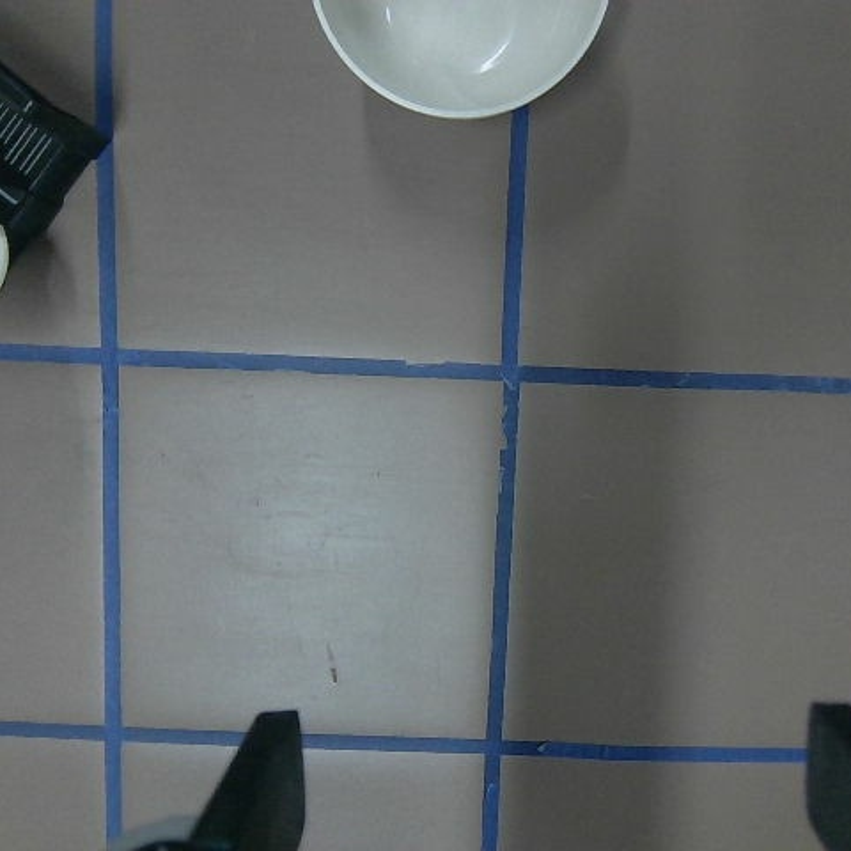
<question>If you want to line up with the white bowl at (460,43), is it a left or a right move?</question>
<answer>left</answer>
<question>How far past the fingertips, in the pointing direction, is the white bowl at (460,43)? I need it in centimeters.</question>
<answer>32.9</answer>
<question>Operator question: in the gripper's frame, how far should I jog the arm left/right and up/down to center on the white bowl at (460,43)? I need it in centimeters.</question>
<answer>2.9 to the left and 23.8 up</answer>
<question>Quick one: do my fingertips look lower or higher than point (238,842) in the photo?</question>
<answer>higher</answer>
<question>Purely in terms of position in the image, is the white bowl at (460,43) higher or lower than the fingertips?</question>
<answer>higher</answer>
